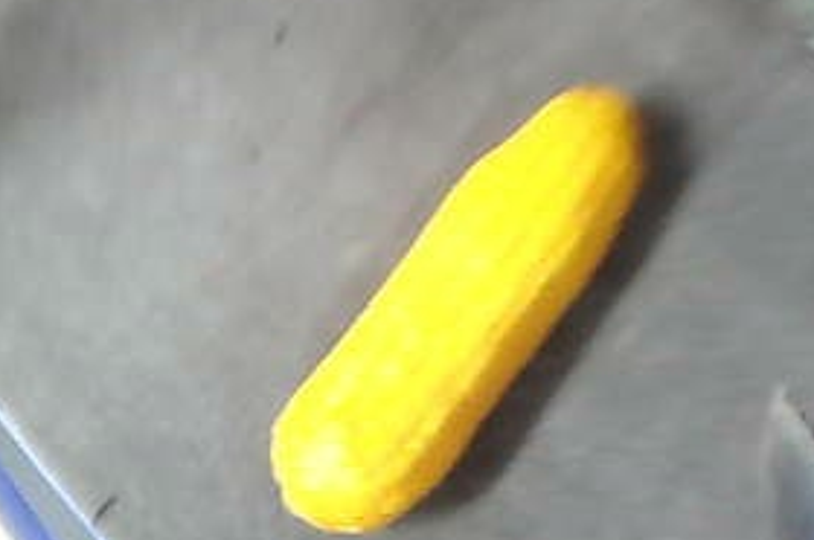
Before I do anything, I need to know how wide the yellow corn is.
About 40 mm.

How far from the camera would you say the yellow corn is?
About 323 mm.

Looking at this picture, how long is the yellow corn?
About 137 mm.

